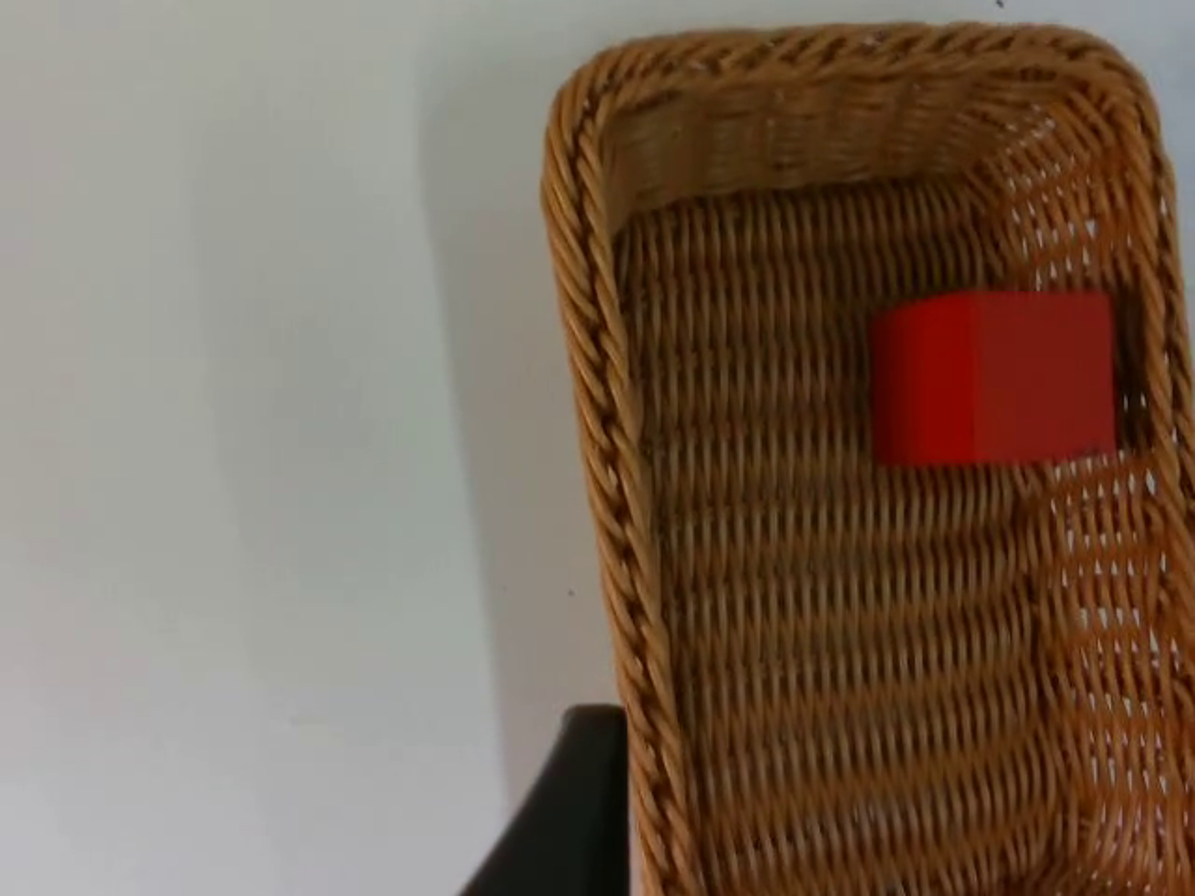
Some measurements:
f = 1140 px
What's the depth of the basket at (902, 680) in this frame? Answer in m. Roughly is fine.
0.36
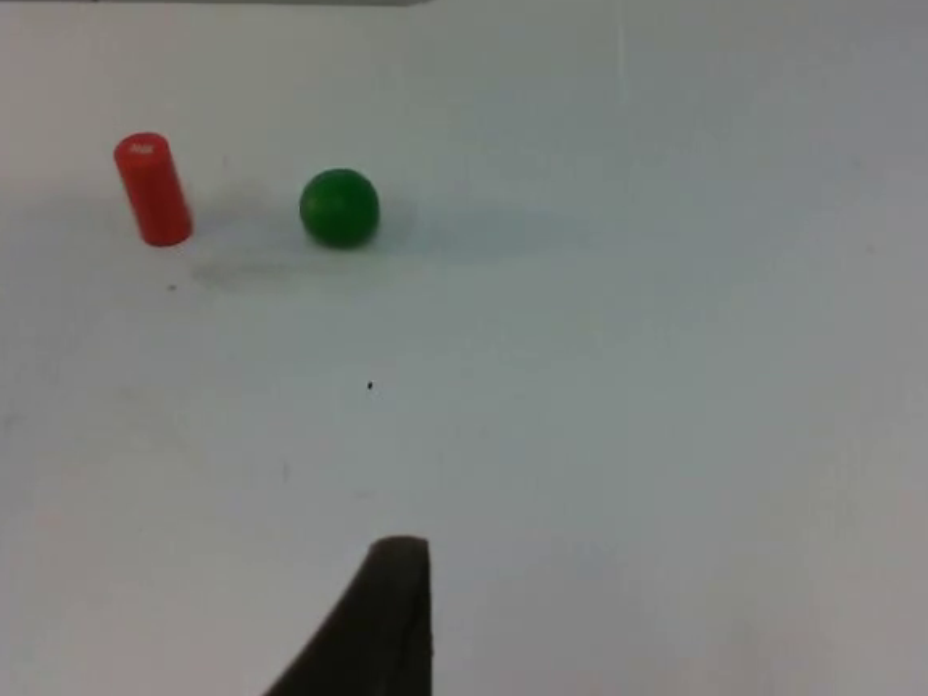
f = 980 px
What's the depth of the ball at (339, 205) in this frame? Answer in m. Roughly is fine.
0.53
